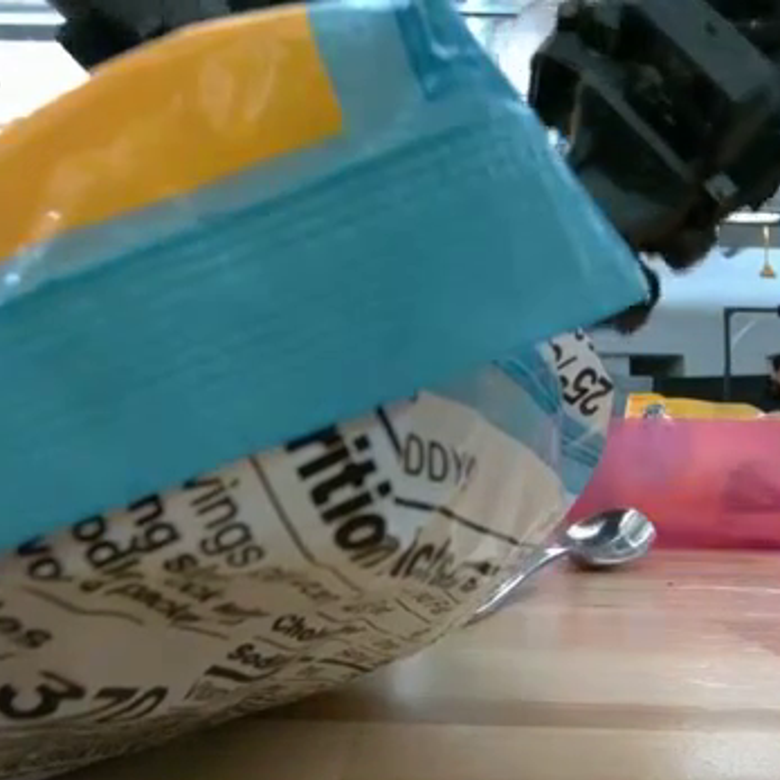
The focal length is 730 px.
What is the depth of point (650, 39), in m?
0.257
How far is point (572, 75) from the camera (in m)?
0.313
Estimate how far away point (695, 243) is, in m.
0.315
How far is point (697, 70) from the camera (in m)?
0.222
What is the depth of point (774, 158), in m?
0.298
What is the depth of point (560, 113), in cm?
33.8
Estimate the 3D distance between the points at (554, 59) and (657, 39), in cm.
6.7
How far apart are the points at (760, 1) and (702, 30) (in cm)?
12.1
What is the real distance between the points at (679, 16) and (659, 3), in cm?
0.8
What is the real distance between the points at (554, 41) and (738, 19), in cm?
10.0
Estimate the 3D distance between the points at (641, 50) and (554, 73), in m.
0.065
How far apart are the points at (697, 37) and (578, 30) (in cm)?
9.2
